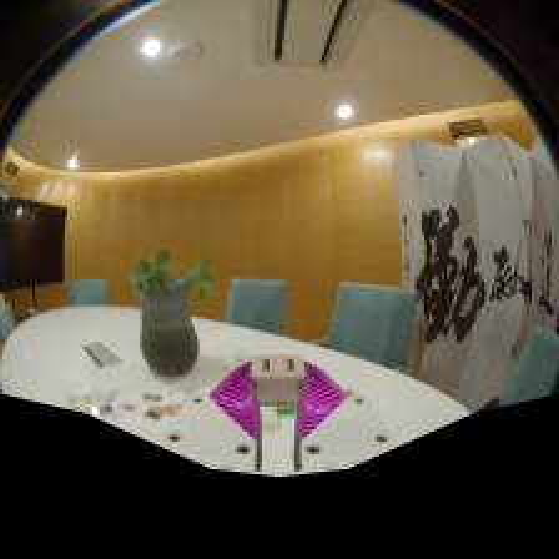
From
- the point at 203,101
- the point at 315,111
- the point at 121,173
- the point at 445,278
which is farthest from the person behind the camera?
the point at 121,173

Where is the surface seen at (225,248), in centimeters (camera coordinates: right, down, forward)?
(-76.9, -43.3, 303.6)

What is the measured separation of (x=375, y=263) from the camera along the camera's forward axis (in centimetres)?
219.3

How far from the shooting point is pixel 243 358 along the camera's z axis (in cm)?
76.0

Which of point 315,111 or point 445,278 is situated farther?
point 315,111

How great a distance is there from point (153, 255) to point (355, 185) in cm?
287.4

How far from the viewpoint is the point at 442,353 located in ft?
3.17

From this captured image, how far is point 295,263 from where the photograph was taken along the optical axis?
8.681 ft

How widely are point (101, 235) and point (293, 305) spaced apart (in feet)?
10.03

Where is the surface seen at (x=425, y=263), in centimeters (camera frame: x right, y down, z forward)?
(78.3, -8.3, 98.3)

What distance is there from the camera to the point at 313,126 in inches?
80.93

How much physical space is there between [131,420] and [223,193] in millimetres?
3124

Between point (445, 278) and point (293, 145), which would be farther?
point (293, 145)

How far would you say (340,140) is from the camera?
2201 mm

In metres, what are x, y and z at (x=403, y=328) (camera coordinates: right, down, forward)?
(0.589, 0.237, 0.908)

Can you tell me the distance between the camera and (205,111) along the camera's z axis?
1617 mm

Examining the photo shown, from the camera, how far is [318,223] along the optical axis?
8.105 ft

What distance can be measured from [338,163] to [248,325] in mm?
2062

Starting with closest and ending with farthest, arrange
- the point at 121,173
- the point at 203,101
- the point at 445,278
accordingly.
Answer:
1. the point at 445,278
2. the point at 203,101
3. the point at 121,173

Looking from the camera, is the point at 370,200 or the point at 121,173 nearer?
the point at 370,200

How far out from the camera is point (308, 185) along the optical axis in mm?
2476

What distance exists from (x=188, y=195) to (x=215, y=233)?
75.3cm

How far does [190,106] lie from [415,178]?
2.05m
